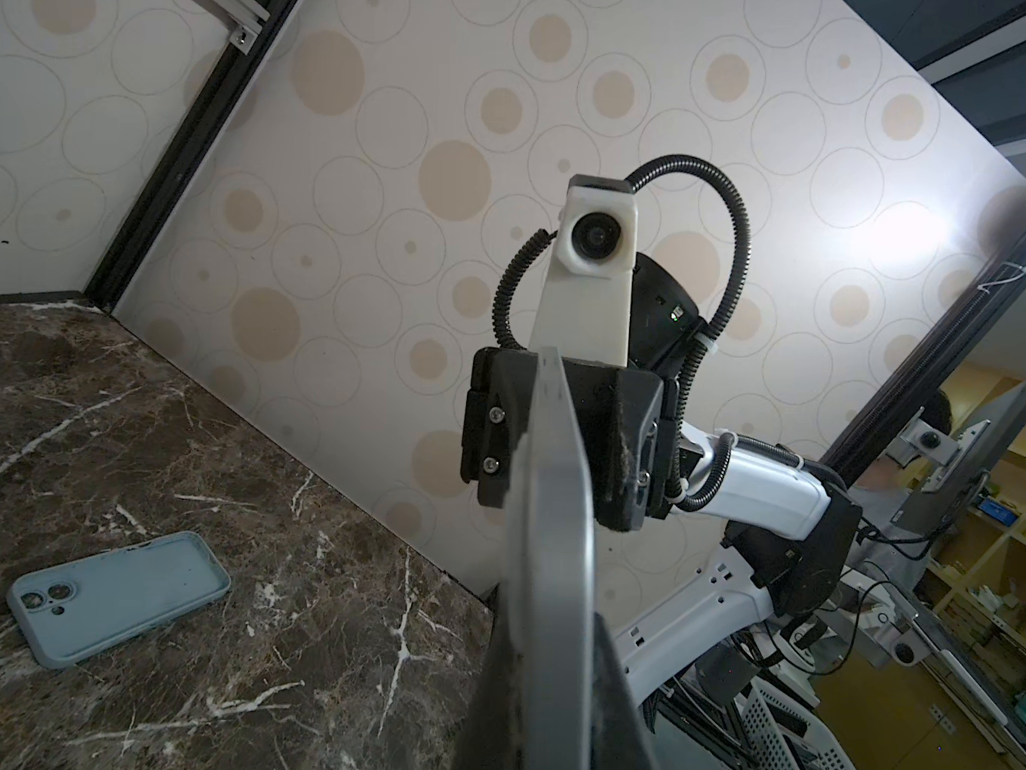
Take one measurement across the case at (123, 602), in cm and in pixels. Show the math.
Physical size: about 7.6 cm
Opposite edges: (101, 553), (138, 635)
Apparent size = sqrt((138 - 101)^2 + (635 - 553)^2) = 90 px
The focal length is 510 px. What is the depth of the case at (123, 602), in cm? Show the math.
Distance from the camera = focal length * physical size / apparent size = 510 * 7.6 / 90 = 43.1 cm
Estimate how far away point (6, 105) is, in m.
0.504
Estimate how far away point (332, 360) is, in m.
0.774
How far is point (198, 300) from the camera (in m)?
0.764
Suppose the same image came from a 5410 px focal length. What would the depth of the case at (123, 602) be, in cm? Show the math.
Distance from the camera = focal length * physical size / apparent size = 5410 * 7.6 / 90 = 456.8 cm
